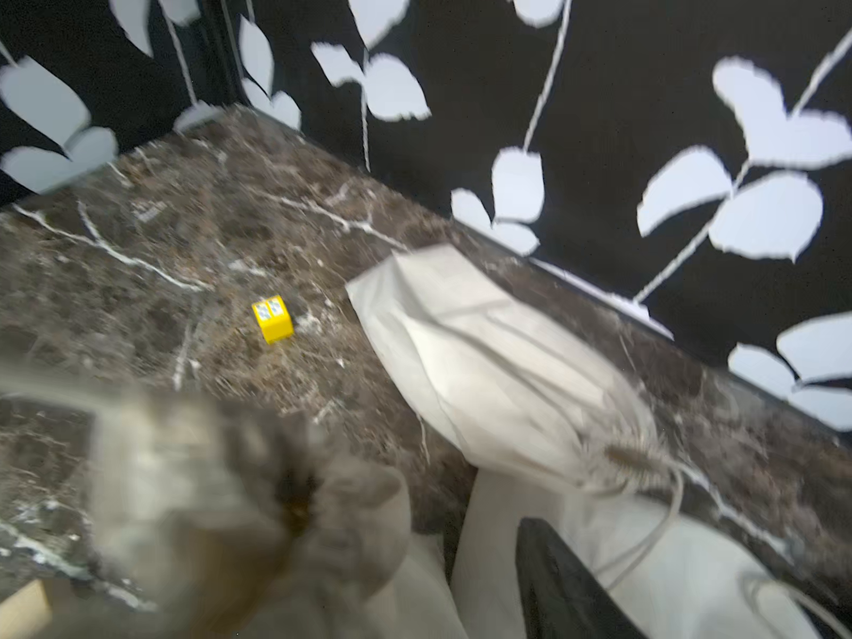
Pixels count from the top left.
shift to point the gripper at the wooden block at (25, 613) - Left by 0.24 m and down by 0.16 m
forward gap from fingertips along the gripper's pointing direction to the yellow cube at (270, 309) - 0.27 m
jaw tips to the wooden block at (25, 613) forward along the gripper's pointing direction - 0.06 m
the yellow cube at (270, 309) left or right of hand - Left
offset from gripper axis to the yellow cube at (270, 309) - Left by 0.14 m and down by 0.06 m
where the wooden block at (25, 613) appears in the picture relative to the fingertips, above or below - Below
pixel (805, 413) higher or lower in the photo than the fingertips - Higher
